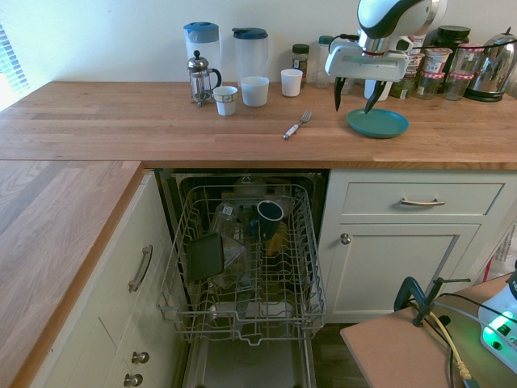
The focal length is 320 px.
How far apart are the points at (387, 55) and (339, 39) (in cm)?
12.2
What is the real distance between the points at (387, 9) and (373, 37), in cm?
6.0
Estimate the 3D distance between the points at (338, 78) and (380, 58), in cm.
10.6
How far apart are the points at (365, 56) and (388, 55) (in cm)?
5.3
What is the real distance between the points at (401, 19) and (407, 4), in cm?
4.1
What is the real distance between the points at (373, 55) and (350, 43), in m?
0.061
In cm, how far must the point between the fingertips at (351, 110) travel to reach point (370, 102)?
5.2
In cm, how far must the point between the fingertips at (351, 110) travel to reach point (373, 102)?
5.9
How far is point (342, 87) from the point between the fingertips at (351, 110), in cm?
8.3
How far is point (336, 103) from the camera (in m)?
0.867
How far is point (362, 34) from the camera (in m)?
0.738
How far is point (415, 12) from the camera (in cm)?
59.7
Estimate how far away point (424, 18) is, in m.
0.615
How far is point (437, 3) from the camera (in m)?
0.608
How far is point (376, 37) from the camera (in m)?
0.625
